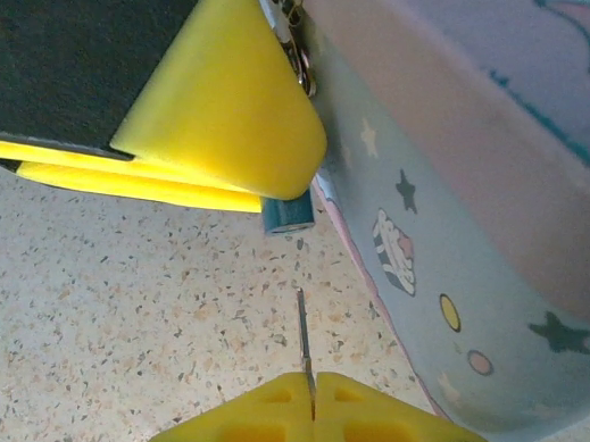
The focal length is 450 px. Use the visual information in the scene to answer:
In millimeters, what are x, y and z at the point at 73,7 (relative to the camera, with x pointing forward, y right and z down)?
(62, -30, -29)

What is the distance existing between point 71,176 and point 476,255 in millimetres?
93

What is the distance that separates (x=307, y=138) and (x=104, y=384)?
0.483 feet

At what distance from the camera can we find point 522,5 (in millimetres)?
50

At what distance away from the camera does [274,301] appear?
17.1cm

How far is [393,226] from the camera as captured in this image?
83mm

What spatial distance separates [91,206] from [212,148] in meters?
0.180

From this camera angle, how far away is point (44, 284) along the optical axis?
0.215 meters

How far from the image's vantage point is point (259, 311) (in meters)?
0.171

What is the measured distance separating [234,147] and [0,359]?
19.3 cm

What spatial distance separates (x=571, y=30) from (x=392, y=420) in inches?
2.33

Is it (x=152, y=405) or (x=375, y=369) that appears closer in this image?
(x=375, y=369)

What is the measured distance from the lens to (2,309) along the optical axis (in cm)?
21.7

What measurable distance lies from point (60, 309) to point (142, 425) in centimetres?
7.3

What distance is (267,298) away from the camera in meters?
0.173

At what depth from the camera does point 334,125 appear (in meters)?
0.093

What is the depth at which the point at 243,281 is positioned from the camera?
180 millimetres

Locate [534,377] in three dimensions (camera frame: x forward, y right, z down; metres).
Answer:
(0.059, 0.033, 0.022)

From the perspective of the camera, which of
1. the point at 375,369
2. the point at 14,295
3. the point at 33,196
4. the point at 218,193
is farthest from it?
the point at 33,196

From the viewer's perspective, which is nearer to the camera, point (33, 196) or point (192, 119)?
point (192, 119)

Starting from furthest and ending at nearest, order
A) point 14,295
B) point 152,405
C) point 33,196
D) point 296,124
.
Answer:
point 33,196 > point 14,295 > point 152,405 > point 296,124

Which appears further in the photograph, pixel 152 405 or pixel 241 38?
pixel 152 405

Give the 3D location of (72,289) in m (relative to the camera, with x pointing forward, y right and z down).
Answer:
(0.208, -0.104, 0.032)
